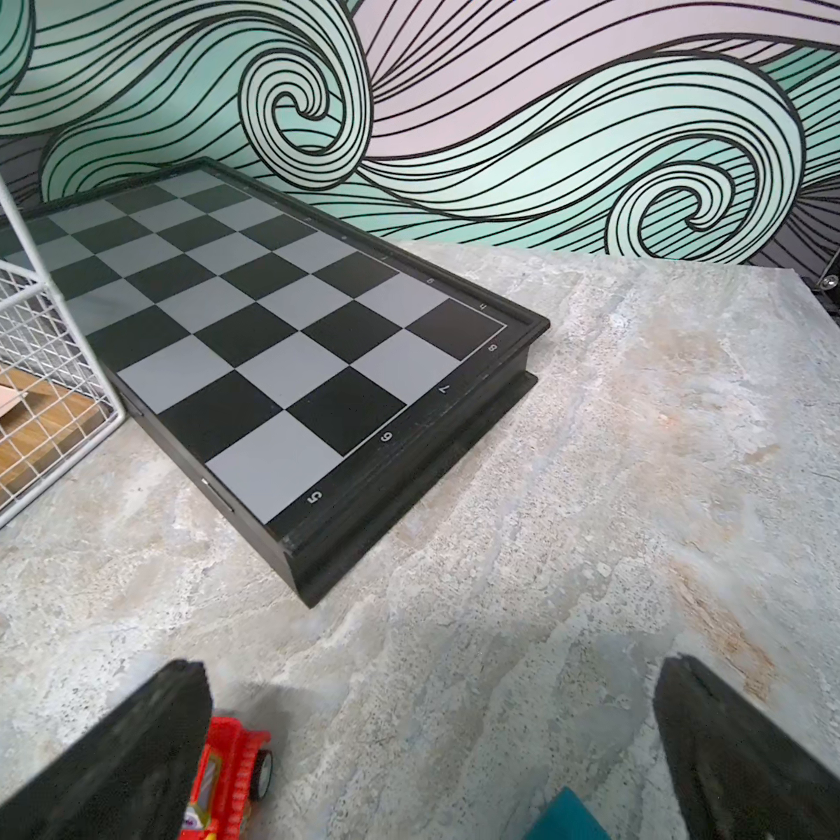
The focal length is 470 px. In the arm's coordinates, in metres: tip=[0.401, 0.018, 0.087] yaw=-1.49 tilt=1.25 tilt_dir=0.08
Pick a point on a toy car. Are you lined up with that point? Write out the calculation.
Toy car: at (234, 771)
Spot straight below the gripper: (414, 781)
Error right in the picture: about -0.056 m
Error up in the picture: about -0.001 m
Picture right, in the arm's axes = (cos(yaw), sin(yaw)) = (cos(-1.49), sin(-1.49)) = (0.081, -0.997)
Picture up, in the arm's axes = (-sin(yaw), cos(yaw)) = (0.997, 0.081)
Move = error right * picture right + error up * picture up = -0.056 * (0.081, -0.997) + (-0.001) * (0.997, 0.081) = (-0.006, 0.056) m
Target = tip + move = (0.401, 0.018) + (-0.006, 0.056) = (0.395, 0.074) m
Length of the move = sqrt((-0.006)^2 + 0.056^2) = 0.056 m
Lined up (within 0.02 m)? 0.056 >= 0.02, so no
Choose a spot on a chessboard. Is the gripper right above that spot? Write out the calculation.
Chessboard: at (262, 341)
Spot straight below the gripper: (414, 781)
Error right in the picture: about -0.087 m
Error up in the picture: about 0.181 m
Picture right, in the arm's axes = (cos(yaw), sin(yaw)) = (cos(-1.49), sin(-1.49)) = (0.081, -0.997)
Picture up, in the arm's axes = (-sin(yaw), cos(yaw)) = (0.997, 0.081)
Move = error right * picture right + error up * picture up = -0.087 * (0.081, -0.997) + 0.181 * (0.997, 0.081) = (0.173, 0.101) m
Target = tip + move = (0.401, 0.018) + (0.173, 0.101) = (0.574, 0.119) m
Length of the move = sqrt(0.173^2 + 0.101^2) = 0.200 m
Lined up (within 0.02 m)? 0.200 >= 0.02, so no
